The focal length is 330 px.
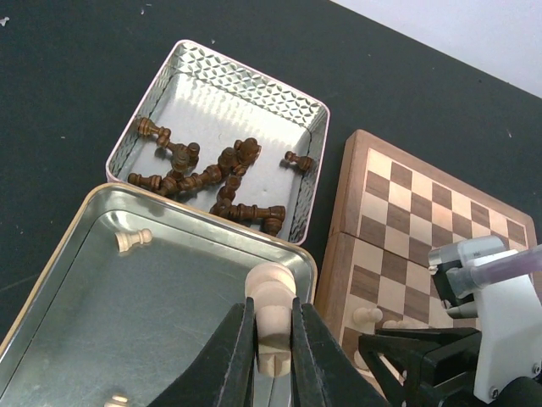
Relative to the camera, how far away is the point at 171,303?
0.894 ft

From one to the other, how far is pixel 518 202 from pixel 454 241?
0.207m

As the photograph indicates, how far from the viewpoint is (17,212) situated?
261mm

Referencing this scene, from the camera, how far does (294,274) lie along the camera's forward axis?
11.64 inches

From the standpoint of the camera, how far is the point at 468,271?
0.546ft

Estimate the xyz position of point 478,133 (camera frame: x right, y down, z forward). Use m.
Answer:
(0.335, -0.117, 0.536)

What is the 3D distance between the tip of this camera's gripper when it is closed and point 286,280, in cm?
1.5

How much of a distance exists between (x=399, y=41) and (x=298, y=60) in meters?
0.231

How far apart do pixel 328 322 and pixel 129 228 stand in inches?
7.46

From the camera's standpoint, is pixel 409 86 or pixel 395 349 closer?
pixel 395 349

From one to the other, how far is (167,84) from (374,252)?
0.277 meters

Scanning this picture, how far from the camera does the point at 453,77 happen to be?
1.897 ft

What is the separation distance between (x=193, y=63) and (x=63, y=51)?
12.9 centimetres

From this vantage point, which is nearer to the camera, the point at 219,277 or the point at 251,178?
the point at 219,277

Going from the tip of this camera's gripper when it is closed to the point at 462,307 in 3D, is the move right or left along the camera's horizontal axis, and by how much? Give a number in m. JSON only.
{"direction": "right", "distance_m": 0.100}

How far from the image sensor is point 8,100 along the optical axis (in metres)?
0.293

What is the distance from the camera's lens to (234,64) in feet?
1.129

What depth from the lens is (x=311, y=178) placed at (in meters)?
0.336

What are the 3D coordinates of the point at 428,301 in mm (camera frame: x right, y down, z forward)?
(158, 97, 335)

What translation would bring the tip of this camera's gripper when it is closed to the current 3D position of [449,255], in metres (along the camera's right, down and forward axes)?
(0.094, -0.006, 0.081)

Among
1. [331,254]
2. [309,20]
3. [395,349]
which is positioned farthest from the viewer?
[309,20]

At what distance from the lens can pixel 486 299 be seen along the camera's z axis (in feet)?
0.533

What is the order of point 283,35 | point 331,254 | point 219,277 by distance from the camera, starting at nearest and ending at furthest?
point 219,277 → point 331,254 → point 283,35

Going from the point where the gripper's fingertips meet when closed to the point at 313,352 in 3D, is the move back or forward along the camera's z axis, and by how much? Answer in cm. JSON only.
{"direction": "back", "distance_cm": 3.3}

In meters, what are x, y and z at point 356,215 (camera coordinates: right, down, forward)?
(0.087, 0.011, 0.345)

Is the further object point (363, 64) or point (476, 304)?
point (363, 64)

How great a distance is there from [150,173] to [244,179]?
0.301 ft
